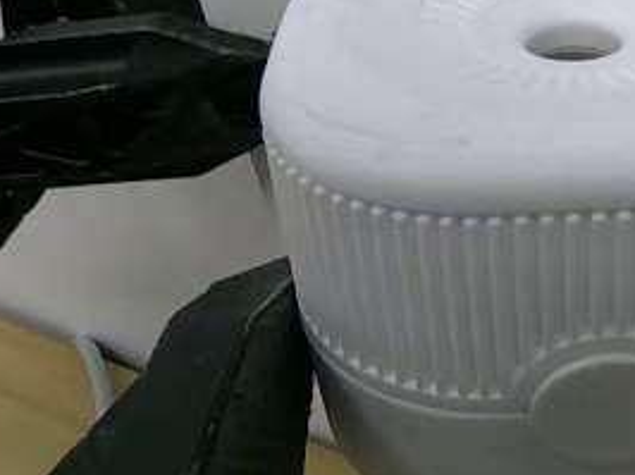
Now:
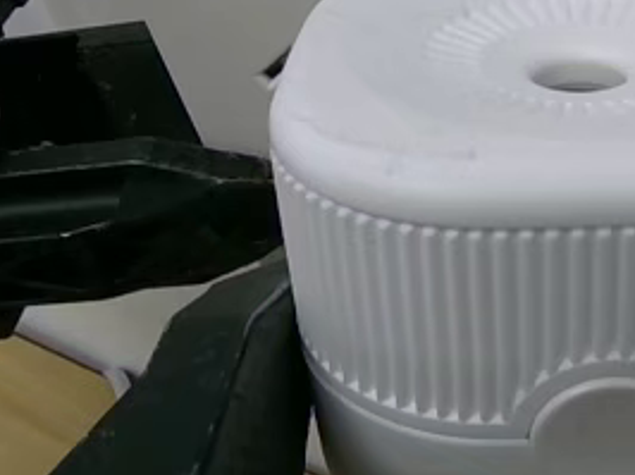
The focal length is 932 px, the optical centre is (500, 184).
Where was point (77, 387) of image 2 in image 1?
[45, 356]
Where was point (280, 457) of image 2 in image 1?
on the gripper
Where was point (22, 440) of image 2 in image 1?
out of view
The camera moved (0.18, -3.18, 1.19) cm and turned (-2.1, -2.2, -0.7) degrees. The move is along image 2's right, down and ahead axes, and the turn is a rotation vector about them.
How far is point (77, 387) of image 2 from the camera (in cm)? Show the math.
Same point in image 1: (45, 356)
Lens distortion: small
With the camera's turn undone = (45, 356) rotated by (2.1, 2.2, 0.7) degrees = (89, 313)
Parallax in y = 313 - 387 = -74 px
Pixels from centre = 313 - 184 = 129 px
Depth = (focal length · move down - pixels from centre · move ahead) / parallax = (932 · (-3.18) - 129 · 1.19) / (-74) = (-2963.76 - 153.51) / (-74) = -3117.27 / (-74) = 42.1 cm
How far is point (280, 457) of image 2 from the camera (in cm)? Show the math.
Same point in image 1: it moves with the camera, so can't triangulate
Depth by eye ≈ 8.0 cm
